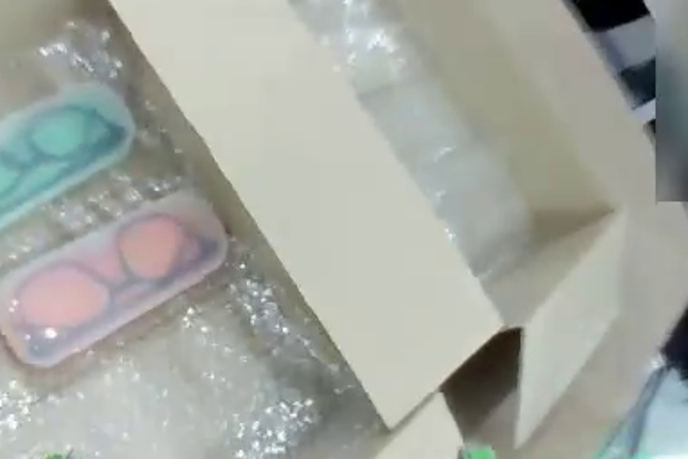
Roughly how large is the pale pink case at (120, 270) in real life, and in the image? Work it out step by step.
True span ≈ 16.5 cm
Edges: (3, 334), (217, 219)
Span in pixels = sqrt((217 - 3)^2 + (334 - 219)^2) = 243 px
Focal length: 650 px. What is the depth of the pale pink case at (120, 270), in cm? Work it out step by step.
Distance = focal length * true span / span in pixels = 650 * 16.5 / 243 = 44.1 cm
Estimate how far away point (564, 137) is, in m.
0.566
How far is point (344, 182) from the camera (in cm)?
41.4
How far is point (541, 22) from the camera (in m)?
0.831
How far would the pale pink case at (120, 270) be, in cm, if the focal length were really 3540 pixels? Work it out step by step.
Distance = focal length * true span / span in pixels = 3540 * 16.5 / 243 = 240.4 cm
